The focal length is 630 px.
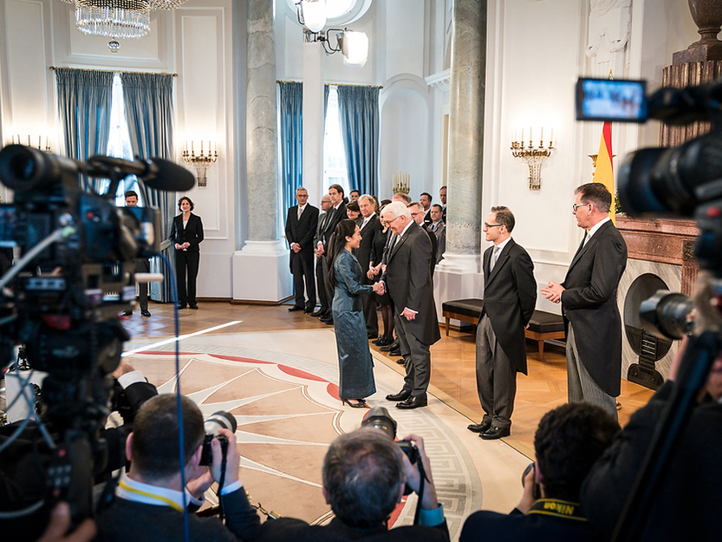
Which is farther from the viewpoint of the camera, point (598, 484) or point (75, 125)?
point (75, 125)

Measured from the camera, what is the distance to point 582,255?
11.1 ft

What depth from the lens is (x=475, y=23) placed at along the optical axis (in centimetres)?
681

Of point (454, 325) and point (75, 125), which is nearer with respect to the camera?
point (454, 325)

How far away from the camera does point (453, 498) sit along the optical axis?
303 cm

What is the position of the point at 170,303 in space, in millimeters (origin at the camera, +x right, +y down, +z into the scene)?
(-2628, 454, 8686)

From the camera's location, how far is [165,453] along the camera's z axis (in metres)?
1.48

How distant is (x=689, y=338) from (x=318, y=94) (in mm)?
6994

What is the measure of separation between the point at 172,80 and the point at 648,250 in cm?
658

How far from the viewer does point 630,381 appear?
4.96 m

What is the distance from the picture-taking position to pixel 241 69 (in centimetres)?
865

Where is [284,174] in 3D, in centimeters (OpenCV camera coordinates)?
(-115, -145, 957)

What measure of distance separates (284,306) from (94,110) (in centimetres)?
373

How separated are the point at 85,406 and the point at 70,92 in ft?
28.0

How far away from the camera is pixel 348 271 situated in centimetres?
420

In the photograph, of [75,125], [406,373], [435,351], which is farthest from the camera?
[75,125]

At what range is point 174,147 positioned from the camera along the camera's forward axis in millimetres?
8727

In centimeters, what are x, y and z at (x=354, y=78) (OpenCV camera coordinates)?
(-11, -299, 988)

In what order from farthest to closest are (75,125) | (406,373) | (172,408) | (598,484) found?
1. (75,125)
2. (406,373)
3. (172,408)
4. (598,484)

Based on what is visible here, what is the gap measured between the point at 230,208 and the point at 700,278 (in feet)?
26.2

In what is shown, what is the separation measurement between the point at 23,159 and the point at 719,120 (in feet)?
3.65

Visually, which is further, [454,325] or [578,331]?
[454,325]

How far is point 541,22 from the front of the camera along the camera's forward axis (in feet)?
20.1
